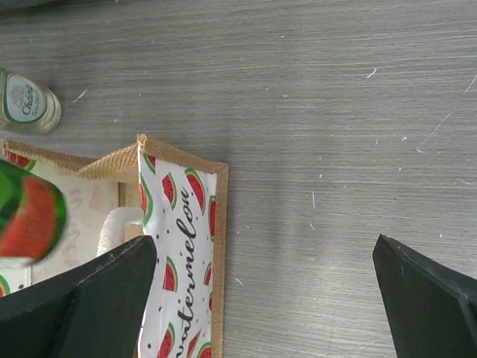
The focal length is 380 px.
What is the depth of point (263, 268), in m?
0.39
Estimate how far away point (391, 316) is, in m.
0.13
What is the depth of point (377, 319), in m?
0.36
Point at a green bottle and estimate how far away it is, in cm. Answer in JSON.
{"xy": [14, 209], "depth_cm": 21.6}
